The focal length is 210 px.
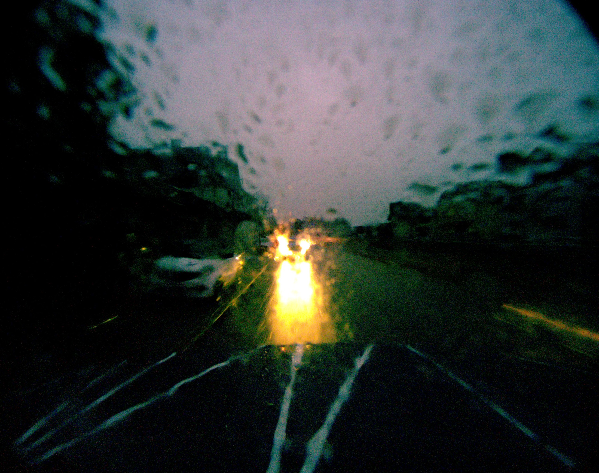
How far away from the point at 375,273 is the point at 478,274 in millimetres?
3583

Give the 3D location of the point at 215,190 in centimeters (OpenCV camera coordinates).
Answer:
(-664, -379, 1647)

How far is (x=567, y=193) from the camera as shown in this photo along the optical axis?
19.5 meters

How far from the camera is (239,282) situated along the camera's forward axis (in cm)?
701

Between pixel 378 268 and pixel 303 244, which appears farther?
pixel 303 244

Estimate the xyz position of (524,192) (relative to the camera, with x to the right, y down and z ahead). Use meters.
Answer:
(24.72, -5.17, 23.23)

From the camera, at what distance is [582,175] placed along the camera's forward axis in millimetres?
18249

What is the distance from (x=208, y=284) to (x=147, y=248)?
16.2 feet

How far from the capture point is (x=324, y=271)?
34.0ft

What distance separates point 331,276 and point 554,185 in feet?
87.4

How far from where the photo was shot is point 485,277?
253 inches

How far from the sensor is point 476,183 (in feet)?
111

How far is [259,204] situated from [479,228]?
31417 mm

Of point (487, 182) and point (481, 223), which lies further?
point (487, 182)

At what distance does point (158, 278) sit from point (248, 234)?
3026cm

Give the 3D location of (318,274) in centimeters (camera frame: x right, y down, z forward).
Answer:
(80, 162, 956)

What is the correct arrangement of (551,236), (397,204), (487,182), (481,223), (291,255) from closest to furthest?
(291,255)
(551,236)
(481,223)
(487,182)
(397,204)

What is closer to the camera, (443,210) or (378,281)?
(378,281)

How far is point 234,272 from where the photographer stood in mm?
6220

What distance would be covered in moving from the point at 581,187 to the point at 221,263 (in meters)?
29.9

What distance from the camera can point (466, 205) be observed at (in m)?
32.1

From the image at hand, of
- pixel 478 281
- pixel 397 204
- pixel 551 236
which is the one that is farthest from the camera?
pixel 397 204

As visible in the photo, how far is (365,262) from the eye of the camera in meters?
13.0
